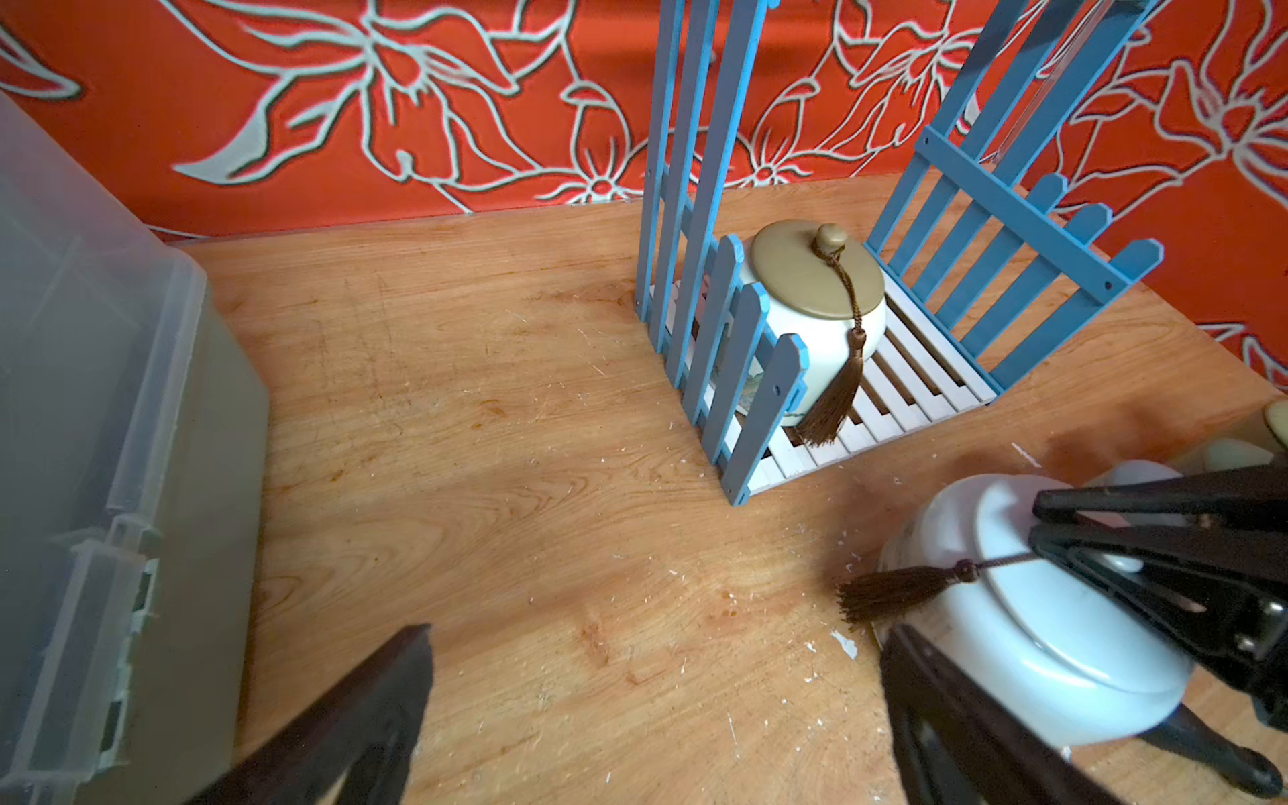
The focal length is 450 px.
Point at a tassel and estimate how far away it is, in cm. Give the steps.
Position in the image: (874, 596)
Edge pixels: (841, 608), (999, 558)
Size in the image = sqrt((999 - 841)**2 + (608 - 558)**2) = 166 px
Real size ~ 9.6 cm
Distance = focal length * real size / size in the image = 450 * 9.6 / 166 = 26.0 cm
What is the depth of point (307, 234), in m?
0.44
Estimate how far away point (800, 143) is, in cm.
61.1
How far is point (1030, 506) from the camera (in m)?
0.24
